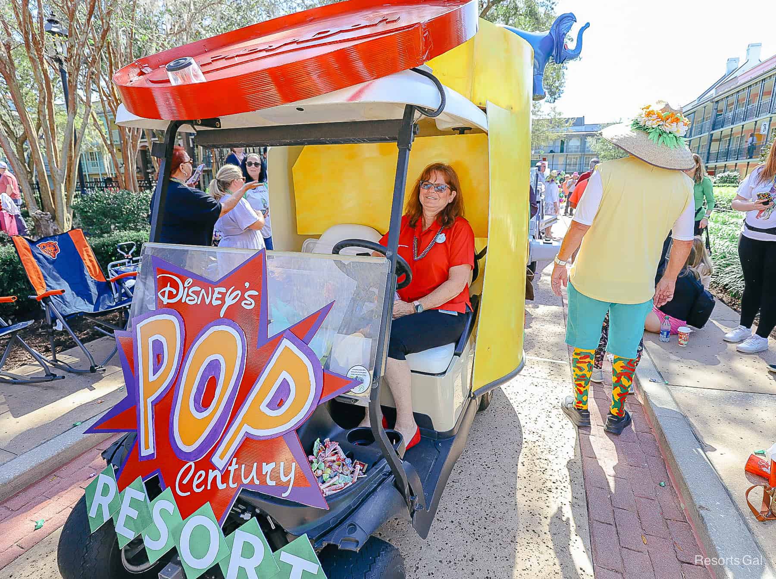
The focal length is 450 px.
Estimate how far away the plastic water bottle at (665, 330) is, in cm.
448.0
